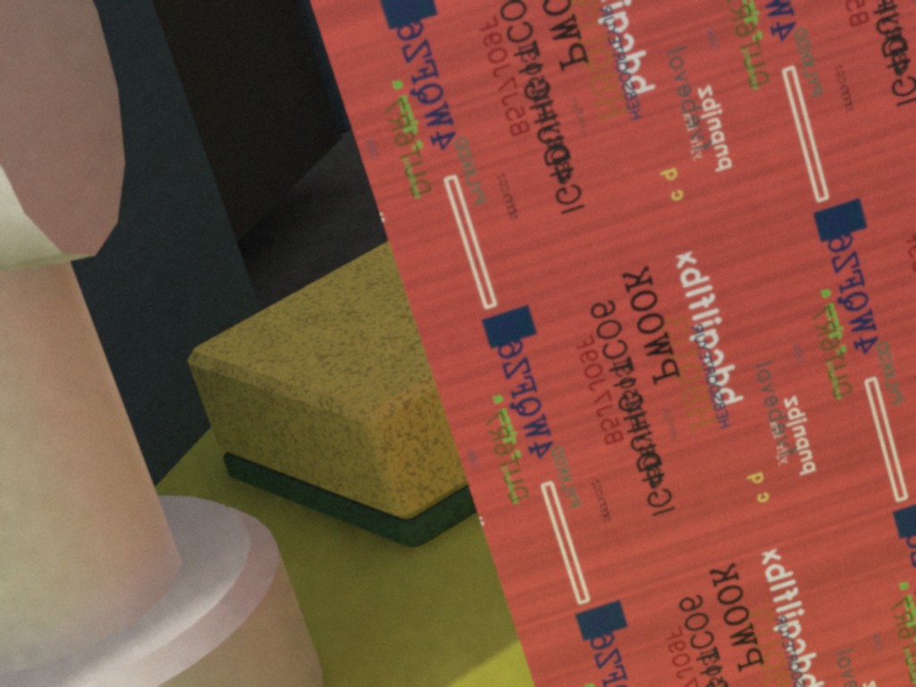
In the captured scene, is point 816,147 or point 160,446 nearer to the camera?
point 816,147

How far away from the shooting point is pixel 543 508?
1.569 ft

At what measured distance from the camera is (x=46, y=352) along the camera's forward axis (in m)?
0.508

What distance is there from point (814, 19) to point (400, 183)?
6.7 centimetres

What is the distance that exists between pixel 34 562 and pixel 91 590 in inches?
0.47

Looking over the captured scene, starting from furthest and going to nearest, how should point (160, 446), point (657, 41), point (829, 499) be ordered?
point (160, 446), point (829, 499), point (657, 41)

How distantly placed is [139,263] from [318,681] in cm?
14.8

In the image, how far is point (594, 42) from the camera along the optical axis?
0.451 m

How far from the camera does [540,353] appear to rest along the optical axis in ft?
1.537

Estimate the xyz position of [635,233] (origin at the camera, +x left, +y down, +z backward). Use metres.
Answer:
(-0.027, -0.017, -0.463)

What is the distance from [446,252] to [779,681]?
94 mm

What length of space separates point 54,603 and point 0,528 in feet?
0.055

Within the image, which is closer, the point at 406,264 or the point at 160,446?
the point at 406,264

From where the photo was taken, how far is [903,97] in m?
0.460

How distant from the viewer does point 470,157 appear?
0.455 meters

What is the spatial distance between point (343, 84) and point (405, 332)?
17.4cm

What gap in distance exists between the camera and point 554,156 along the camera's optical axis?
45.7 centimetres

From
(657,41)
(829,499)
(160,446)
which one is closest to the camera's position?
(657,41)

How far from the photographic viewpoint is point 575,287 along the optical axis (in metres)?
0.465

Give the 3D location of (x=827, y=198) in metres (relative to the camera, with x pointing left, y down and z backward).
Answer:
(-0.057, -0.022, -0.465)

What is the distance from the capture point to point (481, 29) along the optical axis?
44.8 centimetres

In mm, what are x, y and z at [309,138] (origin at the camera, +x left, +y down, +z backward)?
(38, -53, -780)
